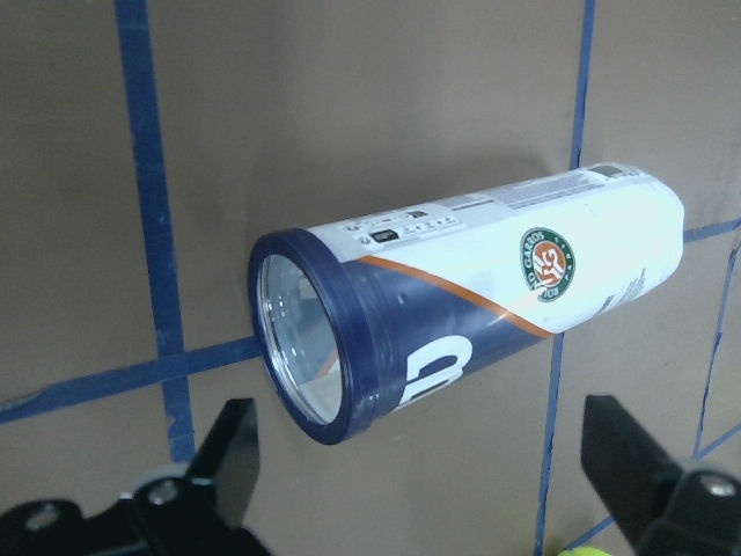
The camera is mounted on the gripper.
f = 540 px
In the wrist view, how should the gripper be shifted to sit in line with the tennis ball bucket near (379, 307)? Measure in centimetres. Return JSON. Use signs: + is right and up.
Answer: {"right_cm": -1.2, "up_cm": 2.5}
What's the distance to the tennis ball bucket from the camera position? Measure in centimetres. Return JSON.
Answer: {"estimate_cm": 17.2}
